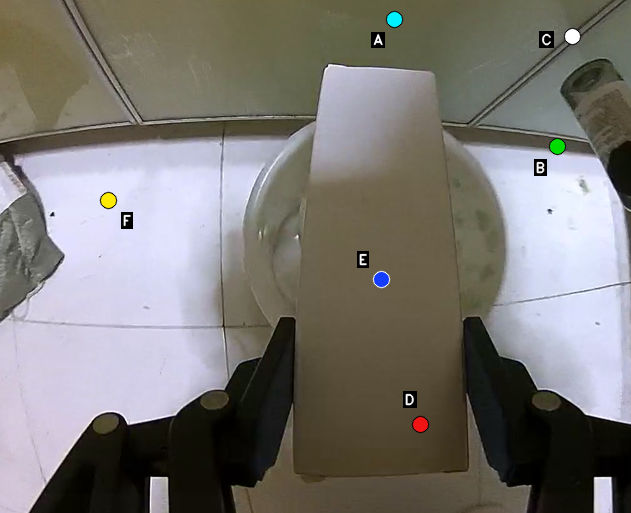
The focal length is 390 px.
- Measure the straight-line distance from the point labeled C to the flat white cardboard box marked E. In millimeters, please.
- 252 millimetres
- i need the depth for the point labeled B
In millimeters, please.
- 420 millimetres
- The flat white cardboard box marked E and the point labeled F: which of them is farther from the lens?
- The point labeled F
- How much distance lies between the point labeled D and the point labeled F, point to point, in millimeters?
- 371 millimetres
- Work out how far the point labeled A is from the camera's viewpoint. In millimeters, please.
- 216 millimetres
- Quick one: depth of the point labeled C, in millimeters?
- 202 millimetres
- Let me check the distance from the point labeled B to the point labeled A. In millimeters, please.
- 338 millimetres
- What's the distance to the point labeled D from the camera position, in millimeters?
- 97 millimetres
